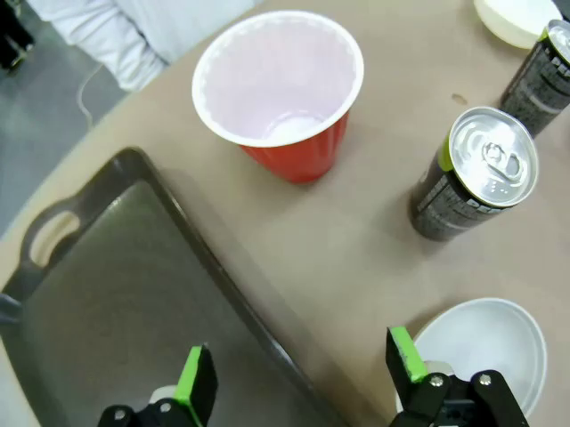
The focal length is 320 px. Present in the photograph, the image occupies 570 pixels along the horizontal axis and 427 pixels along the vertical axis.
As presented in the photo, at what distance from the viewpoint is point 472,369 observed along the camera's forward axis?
7.23 inches

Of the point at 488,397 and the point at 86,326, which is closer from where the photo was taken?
the point at 488,397

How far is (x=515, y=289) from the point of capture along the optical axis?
19.8 cm

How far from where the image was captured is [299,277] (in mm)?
235

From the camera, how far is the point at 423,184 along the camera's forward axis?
0.189m

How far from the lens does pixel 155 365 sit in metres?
0.228

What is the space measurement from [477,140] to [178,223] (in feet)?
0.680

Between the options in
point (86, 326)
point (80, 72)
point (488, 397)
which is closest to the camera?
point (488, 397)

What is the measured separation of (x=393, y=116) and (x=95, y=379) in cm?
34.5

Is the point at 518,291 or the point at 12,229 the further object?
the point at 12,229

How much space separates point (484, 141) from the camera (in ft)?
0.434

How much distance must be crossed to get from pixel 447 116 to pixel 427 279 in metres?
0.137

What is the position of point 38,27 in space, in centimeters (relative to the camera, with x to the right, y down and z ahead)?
(-174.4, -140.8, 156.8)

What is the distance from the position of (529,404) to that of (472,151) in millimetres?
205

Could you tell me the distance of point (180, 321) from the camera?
0.756ft

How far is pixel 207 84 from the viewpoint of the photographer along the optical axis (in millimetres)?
180

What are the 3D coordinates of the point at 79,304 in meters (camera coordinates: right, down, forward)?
(-0.180, 0.077, 0.249)

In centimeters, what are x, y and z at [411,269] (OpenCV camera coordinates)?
(9.7, 3.6, 22.1)

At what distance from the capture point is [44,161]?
1224mm

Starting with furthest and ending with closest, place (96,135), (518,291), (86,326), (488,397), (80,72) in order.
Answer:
1. (80,72)
2. (96,135)
3. (86,326)
4. (518,291)
5. (488,397)

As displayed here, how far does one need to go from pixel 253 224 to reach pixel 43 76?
77.22 inches

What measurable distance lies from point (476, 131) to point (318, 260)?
142 millimetres

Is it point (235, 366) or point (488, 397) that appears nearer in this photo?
point (488, 397)
